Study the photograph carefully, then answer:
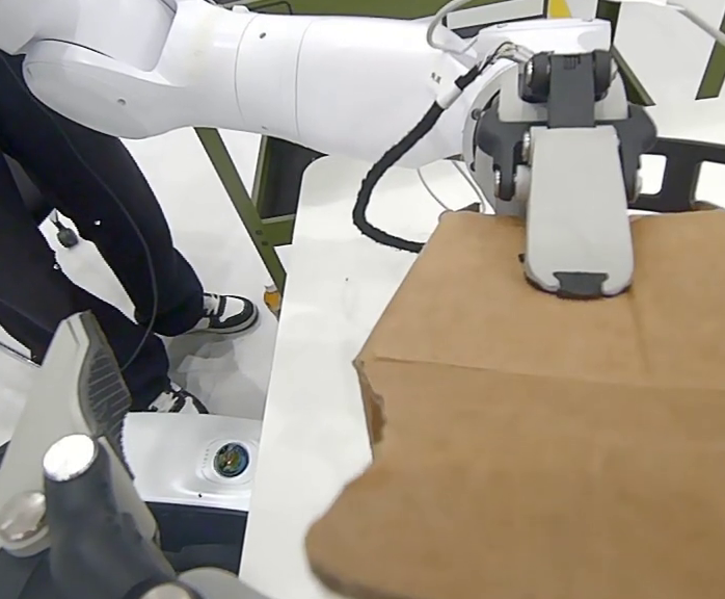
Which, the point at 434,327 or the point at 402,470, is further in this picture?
the point at 434,327

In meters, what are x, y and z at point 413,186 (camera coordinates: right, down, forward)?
(0.054, -0.127, 0.570)

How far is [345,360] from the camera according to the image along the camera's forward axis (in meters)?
0.463

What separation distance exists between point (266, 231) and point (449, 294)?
659 millimetres

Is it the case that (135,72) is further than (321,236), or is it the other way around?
(321,236)

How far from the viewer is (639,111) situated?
14.1 centimetres

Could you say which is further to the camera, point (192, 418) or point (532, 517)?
point (192, 418)

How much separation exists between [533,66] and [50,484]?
145 millimetres

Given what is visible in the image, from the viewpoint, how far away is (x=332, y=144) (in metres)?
0.307

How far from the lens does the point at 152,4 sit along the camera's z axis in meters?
0.315

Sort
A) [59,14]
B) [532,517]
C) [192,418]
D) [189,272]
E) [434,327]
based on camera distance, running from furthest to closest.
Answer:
[189,272] > [192,418] > [59,14] > [434,327] > [532,517]

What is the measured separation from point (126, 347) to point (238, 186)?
421mm

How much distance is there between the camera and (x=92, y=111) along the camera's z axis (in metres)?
0.332

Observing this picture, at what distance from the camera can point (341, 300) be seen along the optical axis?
505 millimetres

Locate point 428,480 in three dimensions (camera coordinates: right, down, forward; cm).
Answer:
(0.8, 2.5, 6.9)

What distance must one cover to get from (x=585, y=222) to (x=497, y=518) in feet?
0.227

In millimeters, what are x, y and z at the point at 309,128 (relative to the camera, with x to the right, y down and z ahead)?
(-36, -105, 307)

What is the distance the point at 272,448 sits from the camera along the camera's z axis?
43.1 centimetres

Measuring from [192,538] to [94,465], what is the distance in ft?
2.215

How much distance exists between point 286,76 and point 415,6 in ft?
1.002

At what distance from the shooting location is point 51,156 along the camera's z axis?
0.668 meters

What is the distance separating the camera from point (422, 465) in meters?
0.071

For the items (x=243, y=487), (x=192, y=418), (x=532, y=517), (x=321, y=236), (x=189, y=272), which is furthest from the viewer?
(x=189, y=272)
